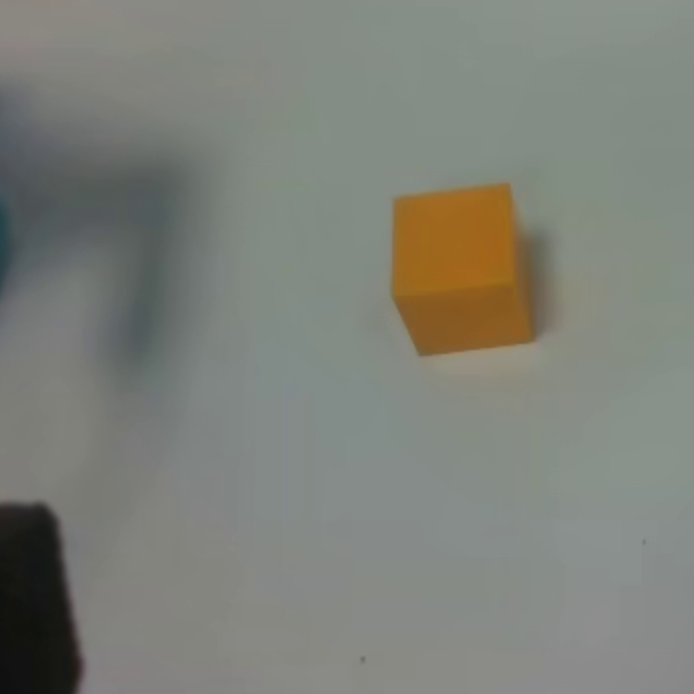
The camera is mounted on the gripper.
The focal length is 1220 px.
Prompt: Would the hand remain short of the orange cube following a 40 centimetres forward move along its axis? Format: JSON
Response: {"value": false}

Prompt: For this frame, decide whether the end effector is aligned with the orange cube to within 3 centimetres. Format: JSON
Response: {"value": false}

